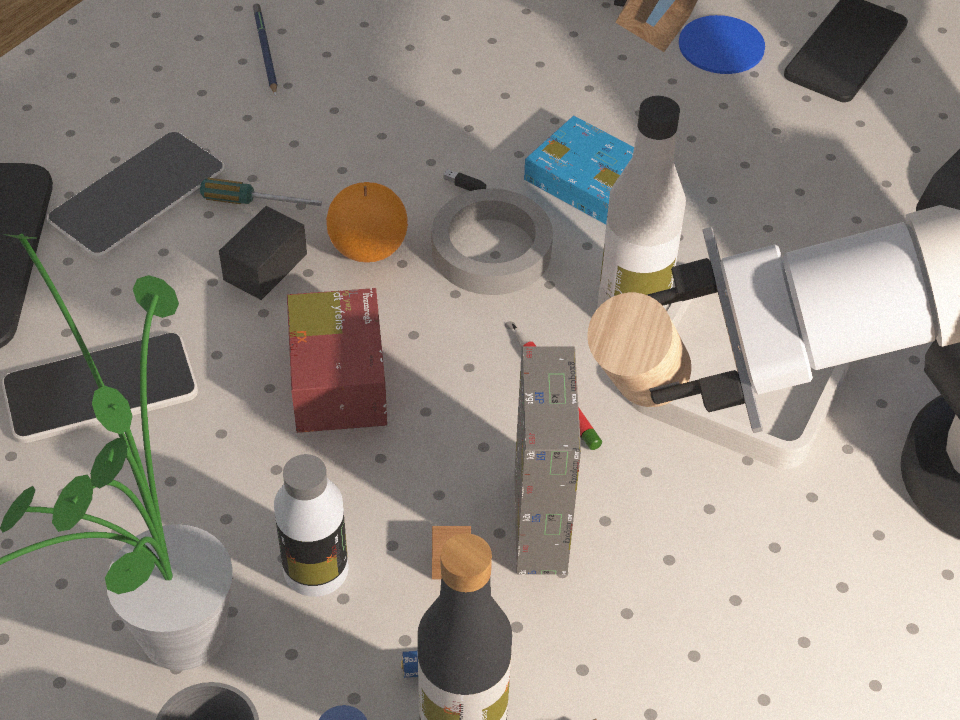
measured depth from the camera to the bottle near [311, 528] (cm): 112.0
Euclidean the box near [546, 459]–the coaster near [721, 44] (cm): 65.9
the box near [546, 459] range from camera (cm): 108.9
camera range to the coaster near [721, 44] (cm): 159.1
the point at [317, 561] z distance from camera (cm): 115.2
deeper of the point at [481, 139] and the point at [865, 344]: point at [481, 139]
